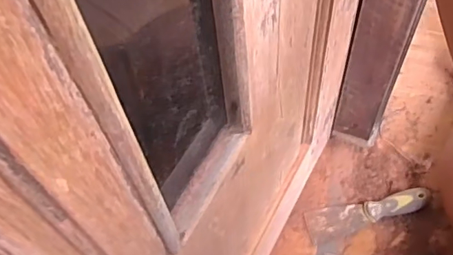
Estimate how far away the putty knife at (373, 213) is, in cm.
71.8
